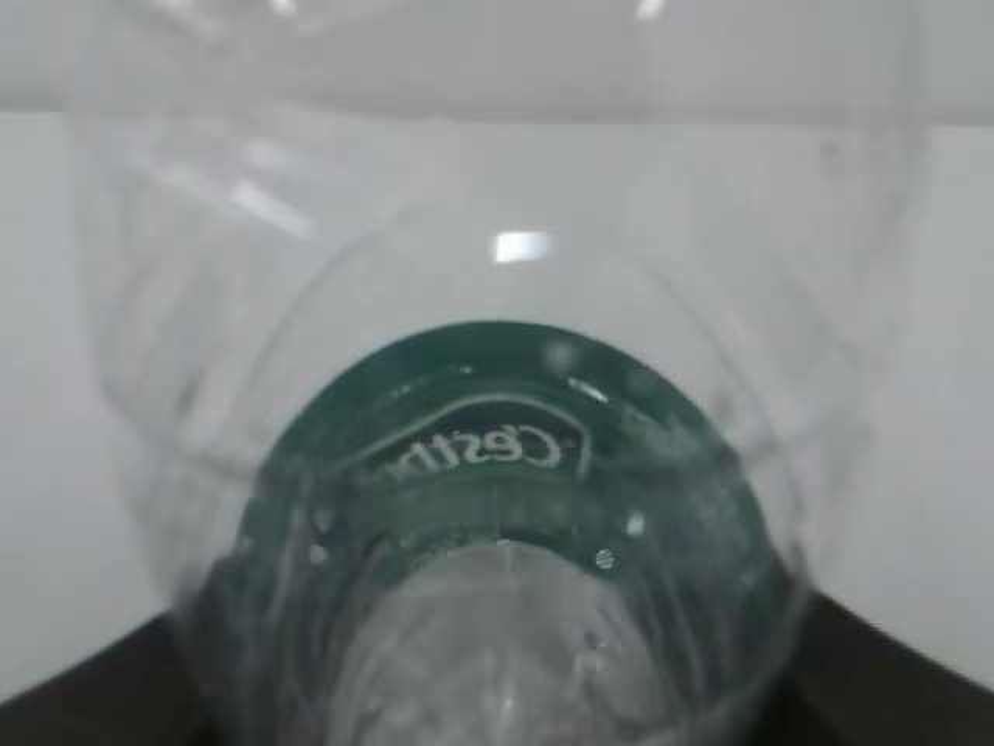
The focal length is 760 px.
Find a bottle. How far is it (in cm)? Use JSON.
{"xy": [553, 198], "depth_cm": 31.1}
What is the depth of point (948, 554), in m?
0.160
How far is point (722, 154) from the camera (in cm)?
32.5
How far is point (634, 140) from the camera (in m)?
0.344
